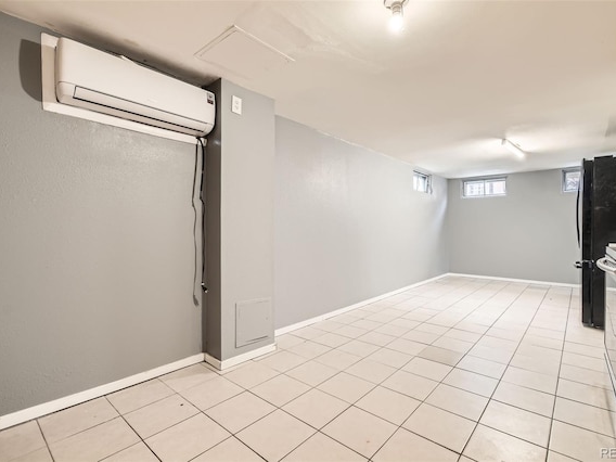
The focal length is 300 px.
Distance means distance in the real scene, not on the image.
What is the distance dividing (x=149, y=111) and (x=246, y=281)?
152 cm

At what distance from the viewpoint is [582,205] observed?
3446 millimetres

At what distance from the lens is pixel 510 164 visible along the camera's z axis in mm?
5441

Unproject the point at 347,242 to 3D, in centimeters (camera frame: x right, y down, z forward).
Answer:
(58, 16, 423)

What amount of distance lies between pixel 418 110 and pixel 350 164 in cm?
138

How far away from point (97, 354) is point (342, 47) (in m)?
2.69

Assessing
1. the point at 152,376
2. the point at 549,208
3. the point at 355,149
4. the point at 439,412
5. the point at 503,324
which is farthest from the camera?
the point at 549,208

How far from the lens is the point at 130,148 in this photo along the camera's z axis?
7.54ft

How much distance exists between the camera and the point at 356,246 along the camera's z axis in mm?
4393

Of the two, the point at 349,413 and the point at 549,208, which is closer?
the point at 349,413

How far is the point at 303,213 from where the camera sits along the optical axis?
3.57m

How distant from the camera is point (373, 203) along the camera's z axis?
4.76 meters

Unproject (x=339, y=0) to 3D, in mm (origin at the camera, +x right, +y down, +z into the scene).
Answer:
(175, -1227, 1579)

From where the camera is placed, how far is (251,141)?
2.74 m

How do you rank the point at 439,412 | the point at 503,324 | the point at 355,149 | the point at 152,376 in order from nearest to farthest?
1. the point at 439,412
2. the point at 152,376
3. the point at 503,324
4. the point at 355,149

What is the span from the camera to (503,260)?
6.43 metres

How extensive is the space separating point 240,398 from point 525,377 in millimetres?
2226

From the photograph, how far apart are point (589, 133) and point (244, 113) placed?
4.26m

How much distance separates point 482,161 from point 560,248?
2.56 meters

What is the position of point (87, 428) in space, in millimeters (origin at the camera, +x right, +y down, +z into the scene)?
(-1281, 1155, 1811)

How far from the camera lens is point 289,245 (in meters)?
3.40

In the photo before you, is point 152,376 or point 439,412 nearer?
point 439,412

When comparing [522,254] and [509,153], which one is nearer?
[509,153]
